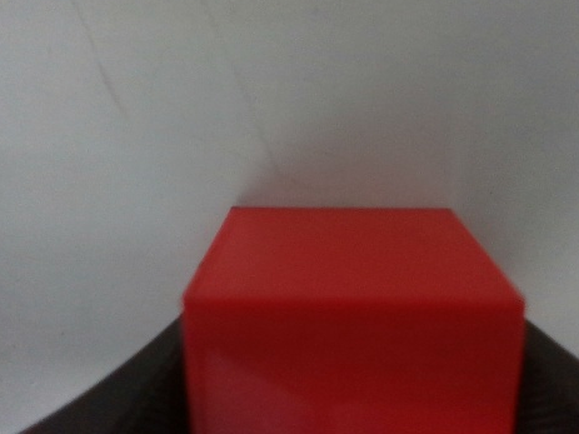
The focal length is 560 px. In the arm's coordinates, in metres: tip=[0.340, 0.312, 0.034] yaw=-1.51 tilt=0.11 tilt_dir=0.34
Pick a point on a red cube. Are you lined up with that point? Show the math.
Red cube: pixel (352, 310)
Spot straight below the gripper: (345, 316)
Error right in the picture ≈ -0.001 m
Error up in the picture ≈ 0.023 m
Picture right, in the arm's axes = (cos(yaw), sin(yaw)) = (cos(-1.51), sin(-1.51)) = (0.061, -0.998)
Picture up, in the arm's axes = (-sin(yaw), cos(yaw)) = (0.998, 0.061)
Move = error right × picture right + error up × picture up = -0.001 × (0.061, -0.998) + 0.023 × (0.998, 0.061) = (0.023, 0.002) m
New position = tip + move = (0.340, 0.312) + (0.023, 0.002) = (0.363, 0.314) m
Distance to move = √(0.023² + 0.002²) = 0.023 m
Lined up (within 0.02 m)? 0.023 ≥ 0.02, so no
